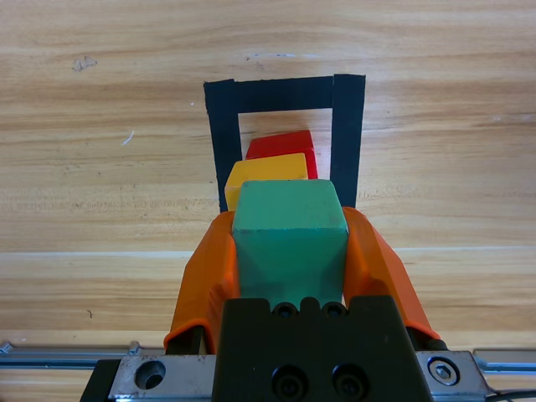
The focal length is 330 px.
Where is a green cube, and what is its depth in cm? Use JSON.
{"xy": [288, 239], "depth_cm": 11.3}
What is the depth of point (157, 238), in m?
0.27
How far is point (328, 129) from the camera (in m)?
0.22
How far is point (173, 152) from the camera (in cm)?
23.3
